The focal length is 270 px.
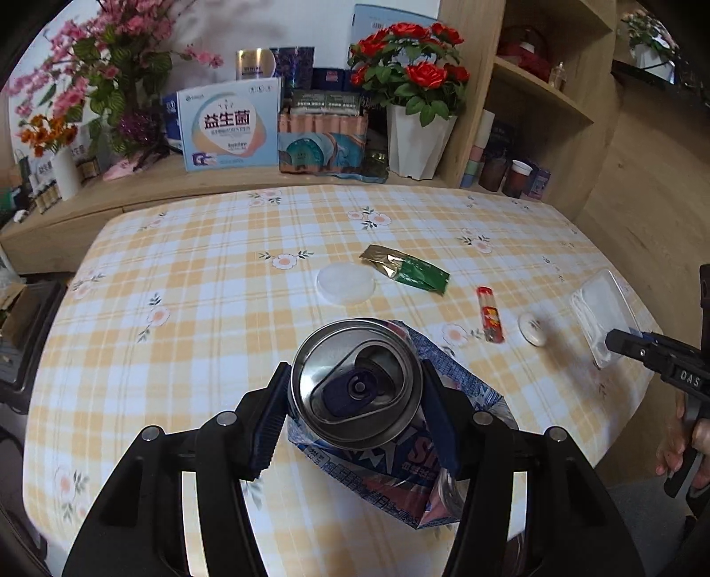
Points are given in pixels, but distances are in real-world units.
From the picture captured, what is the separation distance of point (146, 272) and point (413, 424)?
362mm

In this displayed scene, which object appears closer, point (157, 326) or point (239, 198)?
point (157, 326)

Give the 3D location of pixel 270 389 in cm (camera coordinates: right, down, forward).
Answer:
(-3.1, 3.5, 9.5)

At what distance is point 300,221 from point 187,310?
0.212 metres

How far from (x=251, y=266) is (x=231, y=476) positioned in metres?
0.292

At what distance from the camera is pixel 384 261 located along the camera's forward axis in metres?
0.324

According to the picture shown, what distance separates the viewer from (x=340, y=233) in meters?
0.383

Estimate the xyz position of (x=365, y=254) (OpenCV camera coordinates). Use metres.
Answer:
(0.016, -0.051, 0.341)

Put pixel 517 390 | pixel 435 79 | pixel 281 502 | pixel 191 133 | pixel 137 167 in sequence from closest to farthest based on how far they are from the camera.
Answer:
1. pixel 281 502
2. pixel 517 390
3. pixel 435 79
4. pixel 191 133
5. pixel 137 167

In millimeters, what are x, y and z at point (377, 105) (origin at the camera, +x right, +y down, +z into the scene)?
(70, -542, 646)

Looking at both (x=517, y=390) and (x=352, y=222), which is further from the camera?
(x=352, y=222)

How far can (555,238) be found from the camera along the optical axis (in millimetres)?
509

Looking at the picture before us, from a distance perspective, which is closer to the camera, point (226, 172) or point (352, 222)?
point (352, 222)

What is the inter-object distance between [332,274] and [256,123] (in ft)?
1.606

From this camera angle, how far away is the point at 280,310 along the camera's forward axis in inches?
10.89

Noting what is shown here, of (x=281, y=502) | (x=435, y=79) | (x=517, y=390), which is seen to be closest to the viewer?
(x=281, y=502)

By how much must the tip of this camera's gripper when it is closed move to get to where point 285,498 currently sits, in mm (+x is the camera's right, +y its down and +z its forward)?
(-49, 114, 25)

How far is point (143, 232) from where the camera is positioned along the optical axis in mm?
346

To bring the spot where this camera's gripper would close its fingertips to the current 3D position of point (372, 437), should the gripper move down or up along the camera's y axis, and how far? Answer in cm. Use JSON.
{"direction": "down", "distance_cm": 2.2}

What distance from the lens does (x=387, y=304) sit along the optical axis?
0.301 m

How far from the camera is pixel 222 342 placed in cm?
24.0

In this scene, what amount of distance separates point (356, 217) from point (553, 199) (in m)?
0.752

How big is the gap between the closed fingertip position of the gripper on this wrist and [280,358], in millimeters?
129

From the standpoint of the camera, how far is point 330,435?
0.097 m

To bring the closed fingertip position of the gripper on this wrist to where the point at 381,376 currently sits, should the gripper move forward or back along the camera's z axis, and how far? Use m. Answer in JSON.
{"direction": "back", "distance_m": 0.024}

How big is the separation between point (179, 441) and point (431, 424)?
0.289 ft

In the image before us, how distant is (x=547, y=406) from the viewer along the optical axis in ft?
0.733
